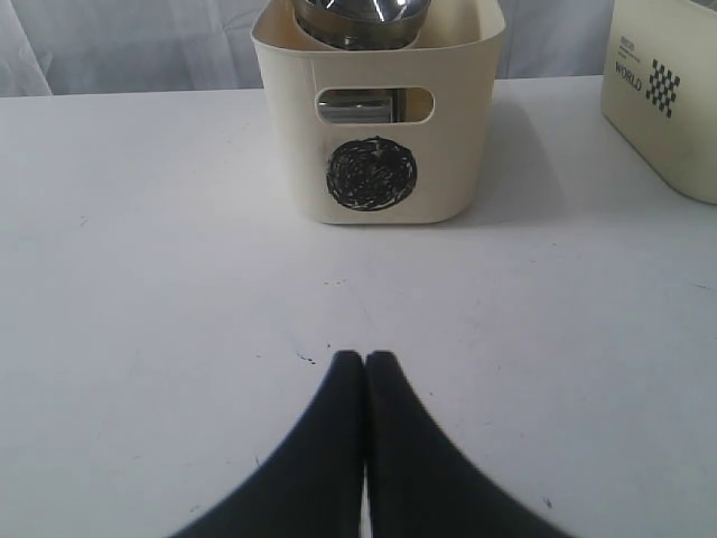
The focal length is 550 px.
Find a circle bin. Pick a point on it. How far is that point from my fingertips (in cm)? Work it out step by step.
Where the fingertips would meet: at (364, 391), depth ≈ 12.0 cm
Circle bin: at (379, 170), depth ≈ 40.5 cm
Ahead = object depth − fingertip depth = 40.5 − 12.0 = 28.5 cm
Right of the fingertips ≈ 1.5 cm
Down from the fingertips ≈ -8.6 cm
Straight-line distance = √(ahead² + right² + down²) = √(28.5² + 1.5² + (-8.6)²) = 29.8 cm
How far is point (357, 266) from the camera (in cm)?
40.2
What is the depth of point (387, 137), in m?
0.385
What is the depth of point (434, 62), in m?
0.348
